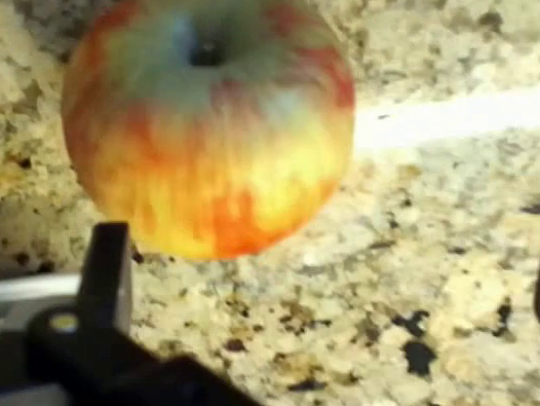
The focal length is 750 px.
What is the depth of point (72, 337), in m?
0.112
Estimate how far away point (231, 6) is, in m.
0.194
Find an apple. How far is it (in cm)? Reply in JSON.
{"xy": [208, 78], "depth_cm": 18.1}
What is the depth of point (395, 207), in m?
0.283
